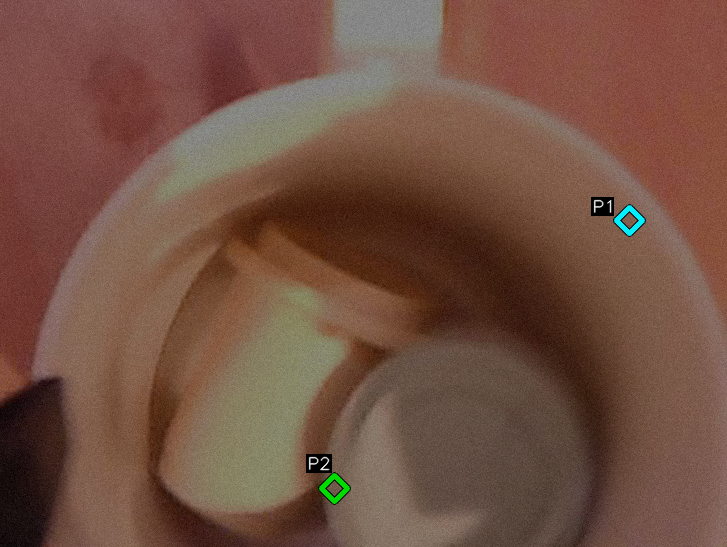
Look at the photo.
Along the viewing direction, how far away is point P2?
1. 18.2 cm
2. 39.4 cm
1
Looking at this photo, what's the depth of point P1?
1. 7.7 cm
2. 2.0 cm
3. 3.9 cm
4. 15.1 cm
4
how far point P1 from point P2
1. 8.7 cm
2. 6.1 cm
2
